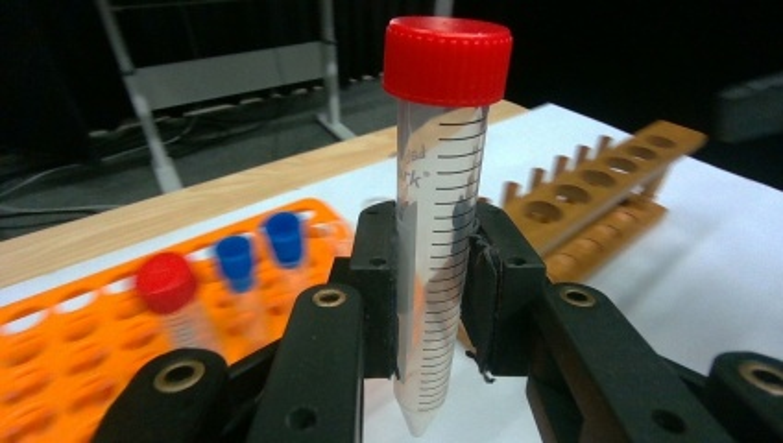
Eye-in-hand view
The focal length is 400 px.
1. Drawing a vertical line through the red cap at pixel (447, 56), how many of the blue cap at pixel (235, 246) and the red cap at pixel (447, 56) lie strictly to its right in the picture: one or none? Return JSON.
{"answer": "none"}
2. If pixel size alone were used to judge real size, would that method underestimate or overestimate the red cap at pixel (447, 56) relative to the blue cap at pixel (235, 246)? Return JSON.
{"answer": "overestimate"}
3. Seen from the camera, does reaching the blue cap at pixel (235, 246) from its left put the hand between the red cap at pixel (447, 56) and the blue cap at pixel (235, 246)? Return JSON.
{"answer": "no"}
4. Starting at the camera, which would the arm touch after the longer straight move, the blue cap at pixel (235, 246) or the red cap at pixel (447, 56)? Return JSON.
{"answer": "the blue cap"}
